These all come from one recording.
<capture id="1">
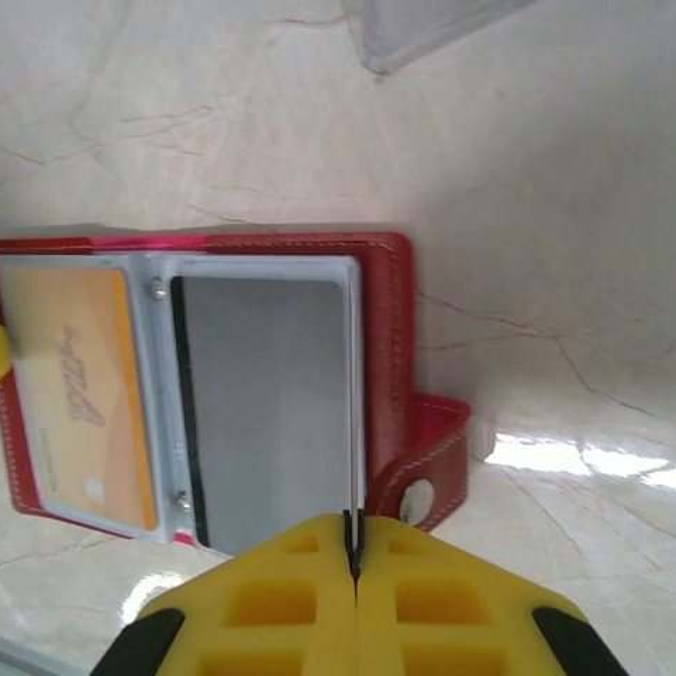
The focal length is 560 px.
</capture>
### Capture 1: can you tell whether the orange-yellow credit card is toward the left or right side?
Left

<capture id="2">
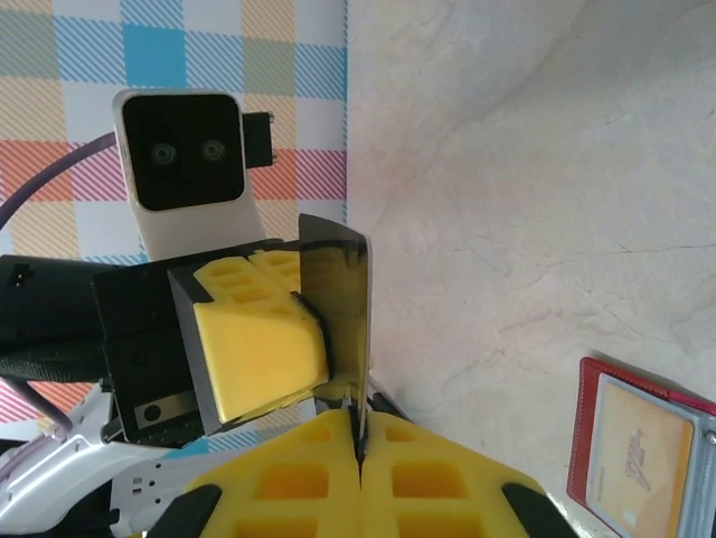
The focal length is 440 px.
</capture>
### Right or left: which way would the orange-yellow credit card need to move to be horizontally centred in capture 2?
Left

